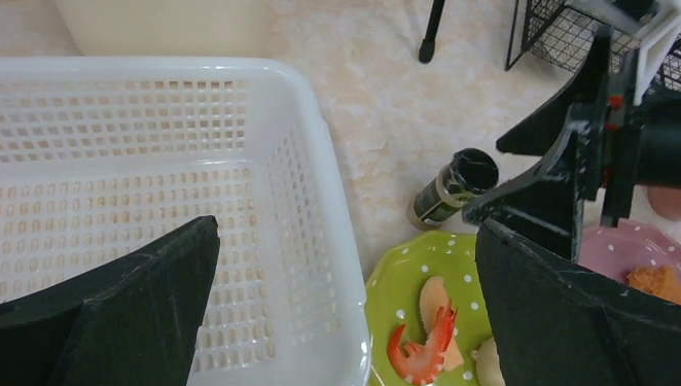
- Estimate depth: the spot at <383, 282>. Answer in mm. Format: JSON
- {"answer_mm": 399}
- Now find how far the spot at <503, 38> is from the spot at <383, 282>. Answer in mm. Format: JSON
- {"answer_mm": 399}
- How far back from the lens is the spot at <503, 38> in mm? Format: JSON
- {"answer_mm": 598}
- Depth reading at the spot at <553, 128> in mm? Format: JSON
- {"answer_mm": 339}
- Estimate the camera's range to the spot at <432, 119>. Answer in mm. Format: JSON
- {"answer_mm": 507}
- In this picture, how far from the camera is the spot at <454, 372> in mm? Format: JSON
- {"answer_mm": 382}
